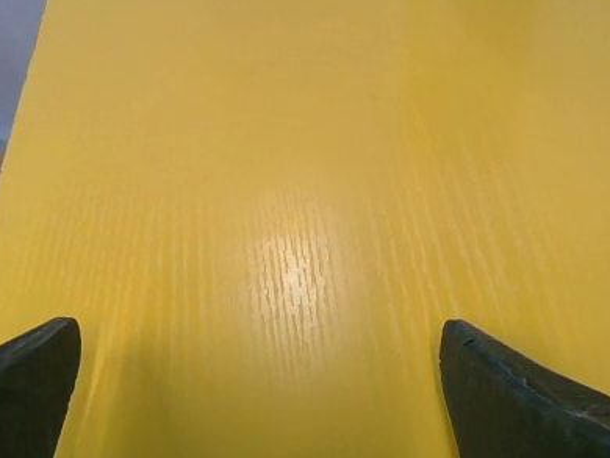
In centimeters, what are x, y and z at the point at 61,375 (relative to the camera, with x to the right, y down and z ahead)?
(-5.6, 3.4, 13.6)

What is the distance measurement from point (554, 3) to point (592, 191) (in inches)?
3.86

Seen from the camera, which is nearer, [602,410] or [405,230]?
[602,410]

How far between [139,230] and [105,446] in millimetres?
69

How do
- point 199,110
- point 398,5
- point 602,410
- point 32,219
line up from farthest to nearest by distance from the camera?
point 398,5, point 199,110, point 32,219, point 602,410

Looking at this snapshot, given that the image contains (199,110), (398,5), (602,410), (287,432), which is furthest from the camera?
(398,5)

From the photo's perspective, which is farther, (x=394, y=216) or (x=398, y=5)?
(x=398, y=5)

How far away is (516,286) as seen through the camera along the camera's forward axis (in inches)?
6.55

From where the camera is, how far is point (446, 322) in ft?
0.506

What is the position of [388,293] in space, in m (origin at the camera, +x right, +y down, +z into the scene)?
(0.023, 0.018, 0.167)

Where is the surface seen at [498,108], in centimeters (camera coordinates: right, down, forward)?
(6.5, -4.1, 21.0)

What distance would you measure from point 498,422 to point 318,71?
155mm

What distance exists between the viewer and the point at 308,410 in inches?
5.67

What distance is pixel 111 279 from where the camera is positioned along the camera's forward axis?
17.6 cm

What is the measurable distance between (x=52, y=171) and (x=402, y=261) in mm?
121

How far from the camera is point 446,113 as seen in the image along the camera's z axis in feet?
0.692

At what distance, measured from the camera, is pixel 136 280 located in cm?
17.4

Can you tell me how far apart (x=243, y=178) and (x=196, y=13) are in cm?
10.1

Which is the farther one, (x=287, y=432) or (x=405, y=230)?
(x=405, y=230)

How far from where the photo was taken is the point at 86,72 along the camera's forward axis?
0.238 meters

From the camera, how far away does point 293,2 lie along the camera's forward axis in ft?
0.848

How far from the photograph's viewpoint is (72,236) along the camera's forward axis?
0.611ft

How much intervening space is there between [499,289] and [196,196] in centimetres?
9.5
